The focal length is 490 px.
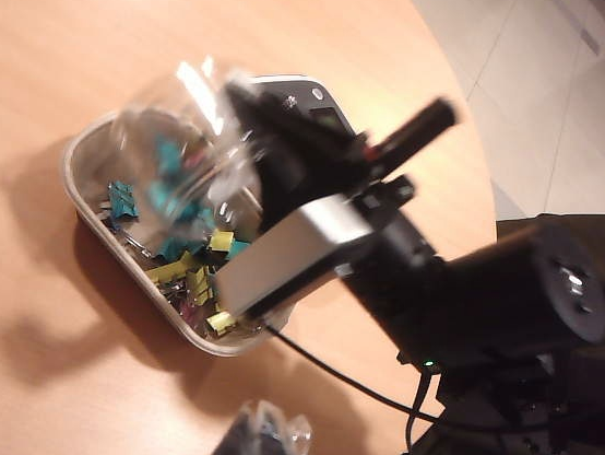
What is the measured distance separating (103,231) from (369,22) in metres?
0.497

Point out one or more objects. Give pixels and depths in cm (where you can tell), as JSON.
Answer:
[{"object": "clips", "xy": [193, 273], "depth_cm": 35.5}, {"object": "rectangular paper box", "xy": [89, 200]}]

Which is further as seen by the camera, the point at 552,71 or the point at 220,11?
the point at 552,71

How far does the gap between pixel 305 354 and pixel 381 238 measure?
7.16 inches

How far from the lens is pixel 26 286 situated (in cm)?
32.1

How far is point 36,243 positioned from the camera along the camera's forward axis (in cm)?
33.4

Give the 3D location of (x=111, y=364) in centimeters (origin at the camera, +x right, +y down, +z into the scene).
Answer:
(-12.7, 9.2, 33.1)

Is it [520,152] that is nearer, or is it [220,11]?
[220,11]

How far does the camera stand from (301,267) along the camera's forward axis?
7.74 inches

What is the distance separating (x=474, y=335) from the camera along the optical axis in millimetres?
259

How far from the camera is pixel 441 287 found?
0.275m

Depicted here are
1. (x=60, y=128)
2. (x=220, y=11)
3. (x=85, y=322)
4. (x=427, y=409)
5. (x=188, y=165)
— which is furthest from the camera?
(x=220, y=11)

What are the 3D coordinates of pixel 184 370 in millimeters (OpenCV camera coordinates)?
(-85, 103, 356)

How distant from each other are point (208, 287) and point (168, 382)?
71 millimetres

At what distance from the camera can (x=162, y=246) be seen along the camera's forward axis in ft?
1.181

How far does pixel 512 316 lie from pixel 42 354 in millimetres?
277

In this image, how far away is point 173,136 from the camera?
27.0cm

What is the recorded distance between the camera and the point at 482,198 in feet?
2.152
